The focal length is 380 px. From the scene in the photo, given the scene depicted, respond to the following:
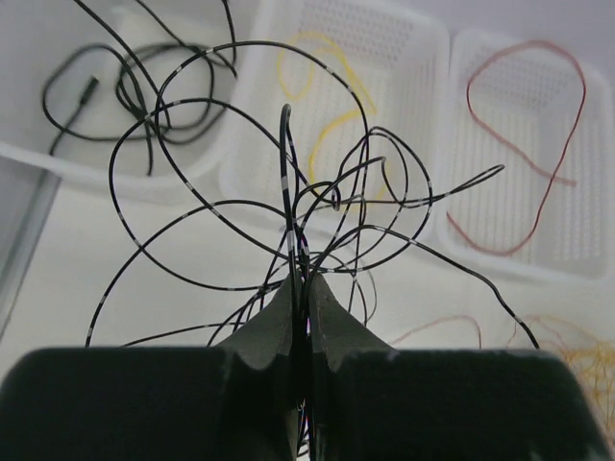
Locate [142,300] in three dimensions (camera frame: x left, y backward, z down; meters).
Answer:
(0.200, -0.490, 0.078)

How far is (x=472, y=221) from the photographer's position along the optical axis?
577 mm

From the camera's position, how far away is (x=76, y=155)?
514 mm

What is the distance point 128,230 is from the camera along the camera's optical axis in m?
0.505

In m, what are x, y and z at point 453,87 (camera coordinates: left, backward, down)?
(-0.215, -0.507, -0.210)

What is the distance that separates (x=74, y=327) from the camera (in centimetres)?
47.1

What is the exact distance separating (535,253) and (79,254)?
0.667m

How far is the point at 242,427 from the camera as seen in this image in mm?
40

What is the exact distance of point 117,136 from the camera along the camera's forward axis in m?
0.529

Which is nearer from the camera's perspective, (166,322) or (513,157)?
(166,322)

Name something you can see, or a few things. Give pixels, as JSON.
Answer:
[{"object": "black cable", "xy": [90, 92]}, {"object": "black cables", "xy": [286, 163]}]

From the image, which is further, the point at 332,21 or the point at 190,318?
the point at 332,21

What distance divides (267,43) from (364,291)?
34.4cm

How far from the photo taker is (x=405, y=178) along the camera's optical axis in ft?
1.710

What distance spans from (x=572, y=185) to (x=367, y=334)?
641 millimetres

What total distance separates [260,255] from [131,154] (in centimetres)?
23.1

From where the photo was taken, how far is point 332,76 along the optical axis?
590mm

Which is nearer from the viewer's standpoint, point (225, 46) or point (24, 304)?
point (24, 304)
